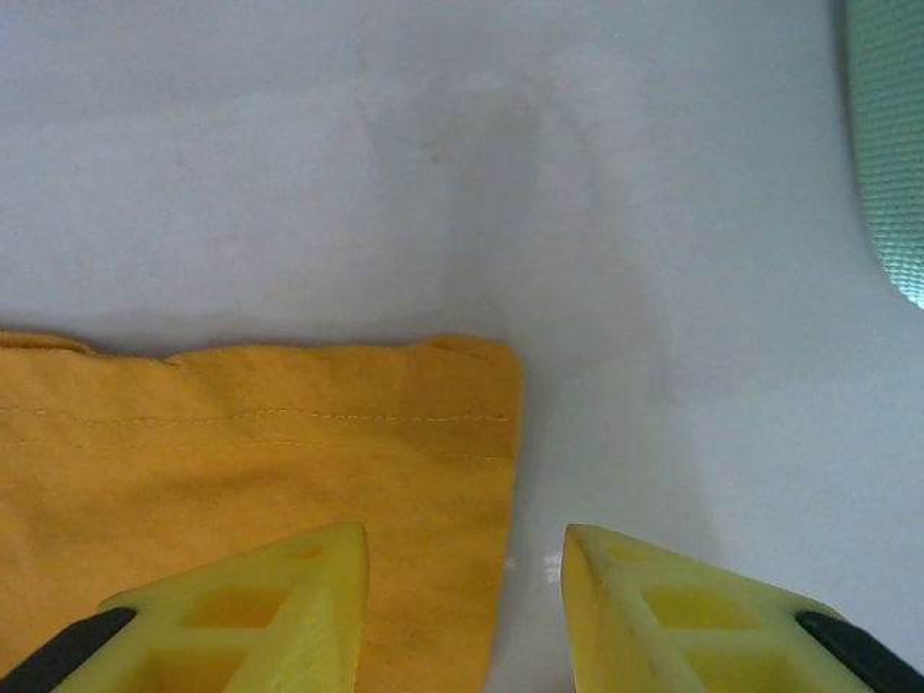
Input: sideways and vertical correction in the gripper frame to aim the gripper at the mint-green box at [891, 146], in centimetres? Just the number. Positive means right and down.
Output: (6.6, -6.1)
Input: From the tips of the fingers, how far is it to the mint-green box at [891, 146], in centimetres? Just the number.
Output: 9.3
